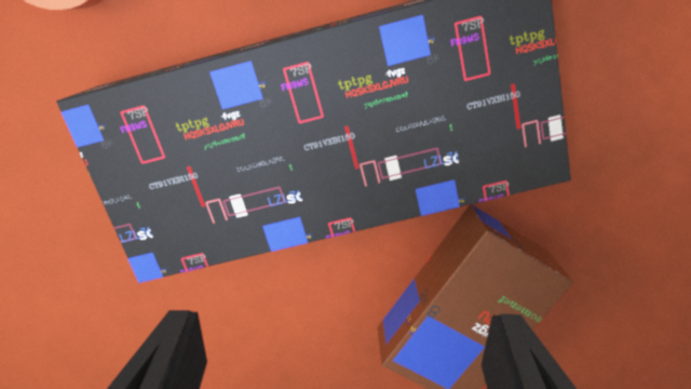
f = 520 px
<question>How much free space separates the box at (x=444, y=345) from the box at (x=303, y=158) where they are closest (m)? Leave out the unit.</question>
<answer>0.021</answer>
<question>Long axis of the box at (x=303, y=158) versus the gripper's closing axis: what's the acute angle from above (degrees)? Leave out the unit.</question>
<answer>15</answer>
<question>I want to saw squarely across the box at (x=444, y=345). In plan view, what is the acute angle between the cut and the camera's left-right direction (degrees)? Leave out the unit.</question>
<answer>33</answer>
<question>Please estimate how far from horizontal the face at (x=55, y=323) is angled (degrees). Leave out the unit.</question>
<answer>0</answer>
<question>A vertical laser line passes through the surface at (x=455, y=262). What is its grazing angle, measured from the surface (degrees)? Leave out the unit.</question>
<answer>1</answer>
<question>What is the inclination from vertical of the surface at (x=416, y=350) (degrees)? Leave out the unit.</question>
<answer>90</answer>
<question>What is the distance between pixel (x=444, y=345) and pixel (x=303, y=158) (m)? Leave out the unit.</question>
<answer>0.147</answer>
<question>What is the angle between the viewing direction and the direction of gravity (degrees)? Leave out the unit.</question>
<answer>21</answer>
